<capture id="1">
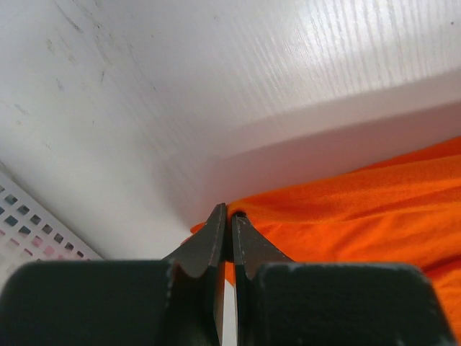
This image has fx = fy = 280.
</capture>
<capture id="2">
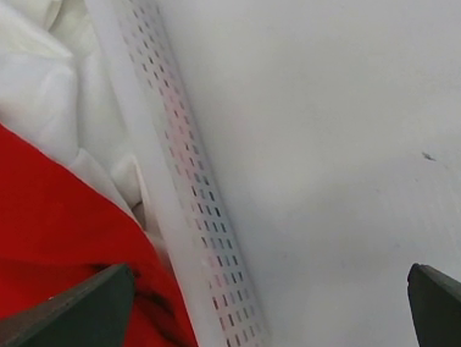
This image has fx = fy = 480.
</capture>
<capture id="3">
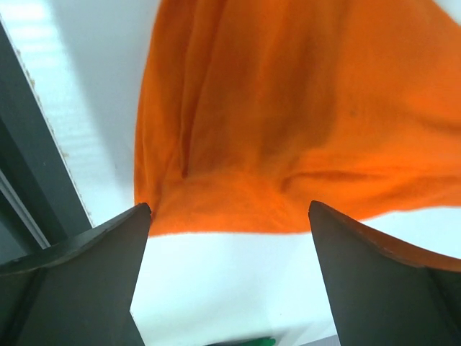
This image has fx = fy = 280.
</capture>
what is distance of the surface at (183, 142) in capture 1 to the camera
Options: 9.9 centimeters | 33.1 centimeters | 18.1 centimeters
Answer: 18.1 centimeters
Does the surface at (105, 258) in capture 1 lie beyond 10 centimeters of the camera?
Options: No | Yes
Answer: Yes
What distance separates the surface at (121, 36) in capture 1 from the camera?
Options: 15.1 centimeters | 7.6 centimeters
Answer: 15.1 centimeters
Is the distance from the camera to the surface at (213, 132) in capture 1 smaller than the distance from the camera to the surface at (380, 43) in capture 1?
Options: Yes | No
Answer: No
